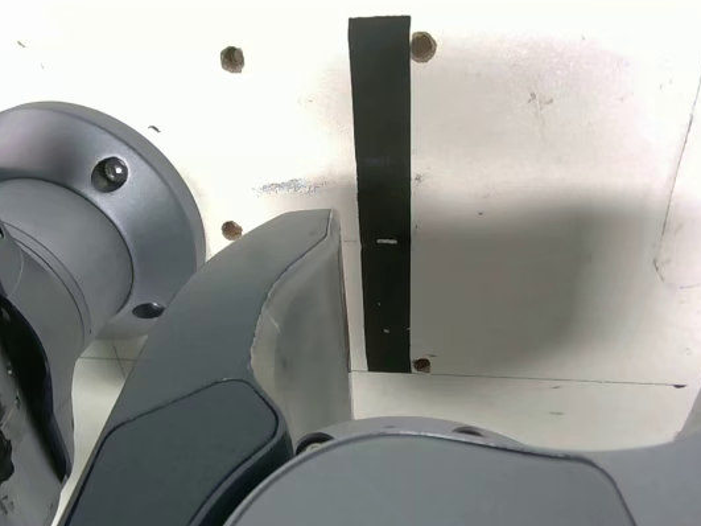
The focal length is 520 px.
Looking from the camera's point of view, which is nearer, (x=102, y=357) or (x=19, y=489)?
(x=19, y=489)

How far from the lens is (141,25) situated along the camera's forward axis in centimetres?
17.1

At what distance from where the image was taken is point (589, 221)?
19.3 centimetres

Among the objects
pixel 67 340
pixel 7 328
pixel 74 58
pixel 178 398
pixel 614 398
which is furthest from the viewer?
pixel 614 398

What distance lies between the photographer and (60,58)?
180mm

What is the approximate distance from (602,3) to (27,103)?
20.2 centimetres

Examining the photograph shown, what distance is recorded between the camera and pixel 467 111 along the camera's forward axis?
6.95 inches

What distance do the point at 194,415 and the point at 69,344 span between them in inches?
4.40

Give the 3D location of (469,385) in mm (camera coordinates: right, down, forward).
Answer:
(55, 56, 240)

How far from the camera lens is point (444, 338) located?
0.745 ft

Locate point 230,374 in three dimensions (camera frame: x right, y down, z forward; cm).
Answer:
(-1.7, 1.6, 7.4)

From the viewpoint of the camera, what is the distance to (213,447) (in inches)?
2.56

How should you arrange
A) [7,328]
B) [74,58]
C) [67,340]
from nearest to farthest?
[7,328]
[67,340]
[74,58]

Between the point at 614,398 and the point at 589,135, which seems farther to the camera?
the point at 614,398

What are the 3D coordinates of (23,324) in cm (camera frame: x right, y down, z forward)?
(-8.9, 1.7, 13.7)

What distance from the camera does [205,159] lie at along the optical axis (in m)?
0.194

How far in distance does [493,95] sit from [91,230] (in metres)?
0.146

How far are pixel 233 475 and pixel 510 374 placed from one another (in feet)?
0.636

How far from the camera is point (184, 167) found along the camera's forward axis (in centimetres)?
19.7

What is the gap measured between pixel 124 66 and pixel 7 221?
0.218 ft

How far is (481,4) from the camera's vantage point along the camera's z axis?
0.160 meters

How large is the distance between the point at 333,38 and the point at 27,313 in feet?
0.409

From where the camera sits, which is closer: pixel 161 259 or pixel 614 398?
pixel 161 259
